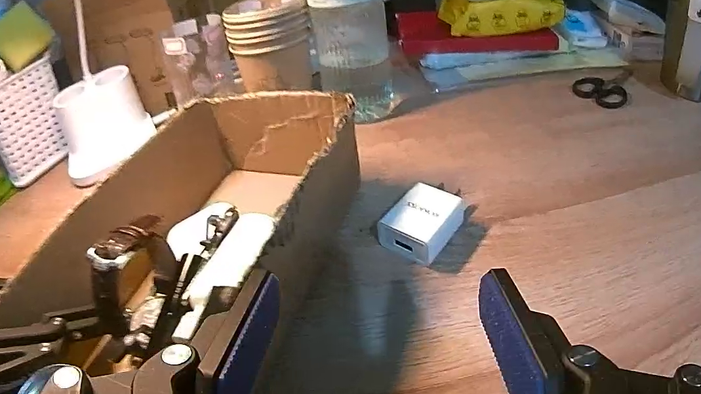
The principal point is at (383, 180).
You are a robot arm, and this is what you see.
Roughly where is the yellow pack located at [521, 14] relative to the camera, in centimeters? Use x right, y down, z forward for the axes and give x, y, z.
Answer:
(15.5, -16.8, 39.6)
x, y, z in centimeters of the white charger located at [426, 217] relative to the camera (x right, y down, z forward)?
Answer:
(2.7, 2.7, 22.5)
